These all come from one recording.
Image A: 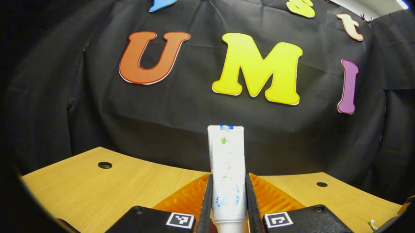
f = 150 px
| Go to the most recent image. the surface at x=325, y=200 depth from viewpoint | 29.6 cm |
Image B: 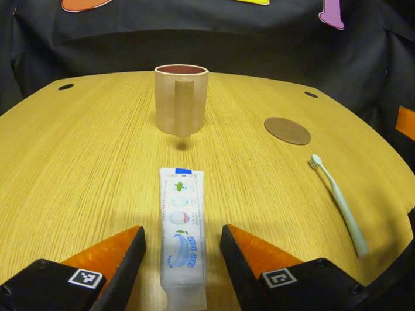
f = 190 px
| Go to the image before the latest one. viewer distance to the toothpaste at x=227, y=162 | 12.3 cm |
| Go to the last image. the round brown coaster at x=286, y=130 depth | 32.3 cm |
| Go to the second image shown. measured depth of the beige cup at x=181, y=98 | 19.7 cm |
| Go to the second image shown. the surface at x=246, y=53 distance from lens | 54.5 cm |
